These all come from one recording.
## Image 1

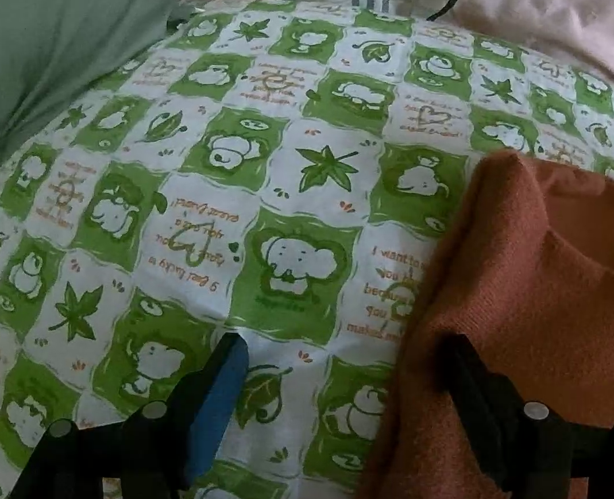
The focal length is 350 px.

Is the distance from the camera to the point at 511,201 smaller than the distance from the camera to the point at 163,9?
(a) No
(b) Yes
(b) Yes
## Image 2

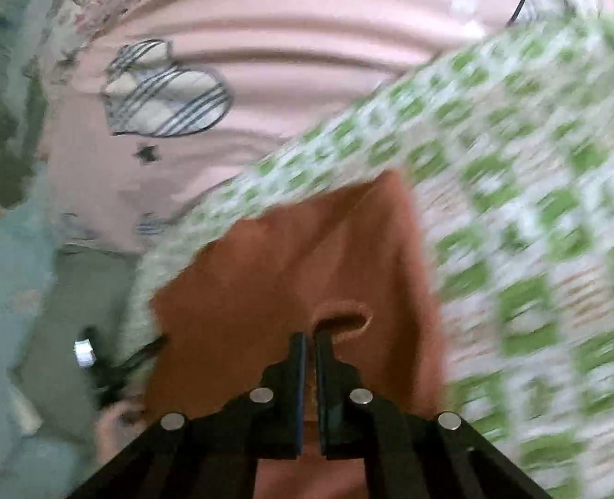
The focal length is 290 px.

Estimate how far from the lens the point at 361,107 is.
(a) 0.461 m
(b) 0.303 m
(b) 0.303 m
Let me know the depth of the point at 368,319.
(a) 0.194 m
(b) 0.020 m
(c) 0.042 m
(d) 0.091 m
(a) 0.194 m
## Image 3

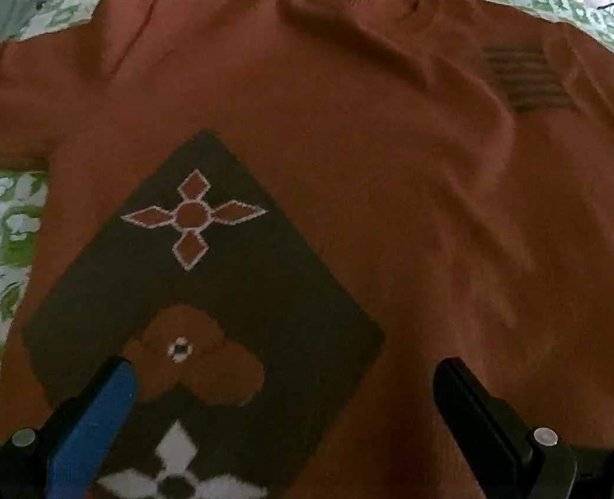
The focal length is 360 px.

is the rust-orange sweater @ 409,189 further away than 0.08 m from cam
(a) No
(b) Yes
(b) Yes
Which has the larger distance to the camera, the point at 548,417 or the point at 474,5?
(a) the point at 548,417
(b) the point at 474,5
(b) the point at 474,5
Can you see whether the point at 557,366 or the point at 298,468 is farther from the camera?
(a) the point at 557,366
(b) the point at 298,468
(a) the point at 557,366
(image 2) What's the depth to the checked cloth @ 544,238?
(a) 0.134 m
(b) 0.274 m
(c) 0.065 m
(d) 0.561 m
(a) 0.134 m
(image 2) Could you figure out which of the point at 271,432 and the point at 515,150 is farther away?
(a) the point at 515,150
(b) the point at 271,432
(a) the point at 515,150
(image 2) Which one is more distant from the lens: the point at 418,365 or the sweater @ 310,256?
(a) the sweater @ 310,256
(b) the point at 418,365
(a) the sweater @ 310,256
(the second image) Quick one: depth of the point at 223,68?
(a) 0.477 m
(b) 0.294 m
(b) 0.294 m
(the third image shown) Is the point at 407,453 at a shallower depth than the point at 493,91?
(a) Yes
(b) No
(a) Yes
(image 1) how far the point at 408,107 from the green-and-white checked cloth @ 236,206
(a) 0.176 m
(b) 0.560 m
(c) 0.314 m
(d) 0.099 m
(d) 0.099 m
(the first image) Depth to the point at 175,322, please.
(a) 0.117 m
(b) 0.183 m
(a) 0.117 m
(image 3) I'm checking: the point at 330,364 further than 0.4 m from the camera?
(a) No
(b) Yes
(a) No
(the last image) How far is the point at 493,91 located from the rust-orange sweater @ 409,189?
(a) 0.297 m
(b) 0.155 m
(b) 0.155 m
